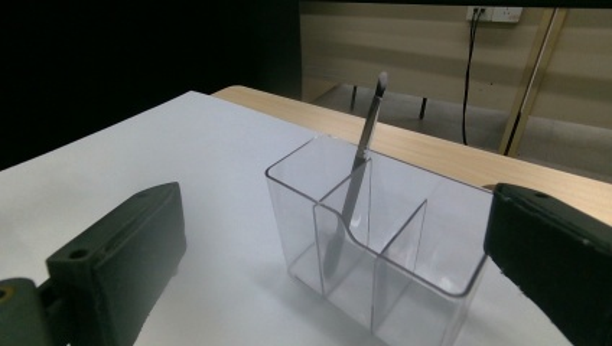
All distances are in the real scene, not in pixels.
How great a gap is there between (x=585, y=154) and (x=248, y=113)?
1.581 m

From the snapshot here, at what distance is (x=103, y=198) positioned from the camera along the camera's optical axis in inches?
14.10

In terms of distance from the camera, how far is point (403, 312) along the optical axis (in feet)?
0.557

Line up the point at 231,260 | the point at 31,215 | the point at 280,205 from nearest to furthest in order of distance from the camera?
1. the point at 280,205
2. the point at 231,260
3. the point at 31,215

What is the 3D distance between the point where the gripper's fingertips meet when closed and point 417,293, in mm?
81

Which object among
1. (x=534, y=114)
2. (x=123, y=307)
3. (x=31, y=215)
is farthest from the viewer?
(x=534, y=114)

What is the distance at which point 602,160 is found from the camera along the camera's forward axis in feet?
4.361

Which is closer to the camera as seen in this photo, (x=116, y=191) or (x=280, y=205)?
(x=280, y=205)

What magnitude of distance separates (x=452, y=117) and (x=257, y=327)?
180.9cm

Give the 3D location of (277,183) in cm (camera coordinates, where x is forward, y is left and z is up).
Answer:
(19.0, 1.7, -0.7)

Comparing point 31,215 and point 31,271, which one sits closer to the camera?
point 31,271

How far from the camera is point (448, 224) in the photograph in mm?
190

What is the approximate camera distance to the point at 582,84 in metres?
1.078

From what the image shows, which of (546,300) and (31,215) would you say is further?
(31,215)

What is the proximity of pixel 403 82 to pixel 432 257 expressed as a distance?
138.4 cm

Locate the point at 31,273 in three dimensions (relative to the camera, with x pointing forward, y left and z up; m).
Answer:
(0.280, 0.246, -0.091)

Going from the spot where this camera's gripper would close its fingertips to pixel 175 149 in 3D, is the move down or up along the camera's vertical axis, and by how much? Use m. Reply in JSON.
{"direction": "up", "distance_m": 0.038}

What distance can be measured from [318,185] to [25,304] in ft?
0.656

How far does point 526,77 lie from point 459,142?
44.7 cm

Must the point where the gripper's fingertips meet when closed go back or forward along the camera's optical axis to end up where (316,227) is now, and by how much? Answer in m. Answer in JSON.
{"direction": "forward", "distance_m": 0.073}

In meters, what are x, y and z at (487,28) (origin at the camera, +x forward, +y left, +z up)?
(1.154, -0.674, 0.536)

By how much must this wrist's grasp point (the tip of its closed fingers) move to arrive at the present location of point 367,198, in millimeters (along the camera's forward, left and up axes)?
(111, -35, -12)

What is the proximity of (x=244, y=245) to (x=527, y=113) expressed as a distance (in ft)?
4.467

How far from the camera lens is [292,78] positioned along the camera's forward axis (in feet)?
4.394

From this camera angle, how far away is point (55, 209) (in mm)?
349

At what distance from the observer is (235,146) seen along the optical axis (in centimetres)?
42.2

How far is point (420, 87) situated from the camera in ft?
4.657
